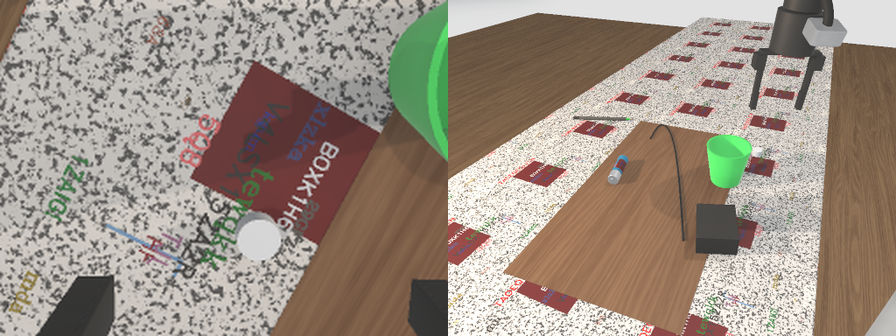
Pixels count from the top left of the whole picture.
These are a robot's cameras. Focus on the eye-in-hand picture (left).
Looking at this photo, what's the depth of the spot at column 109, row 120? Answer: Maybe 25.6 centimeters.
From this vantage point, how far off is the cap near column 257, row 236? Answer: The cap near column 257, row 236 sits about 25.7 centimeters away.
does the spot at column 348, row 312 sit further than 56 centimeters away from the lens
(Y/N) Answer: N
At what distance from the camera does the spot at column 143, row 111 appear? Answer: About 25.6 centimeters from the camera.
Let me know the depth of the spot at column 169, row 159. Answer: Estimated at 26.1 centimeters.
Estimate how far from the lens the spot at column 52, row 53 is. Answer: 24.9 centimeters, roughly.
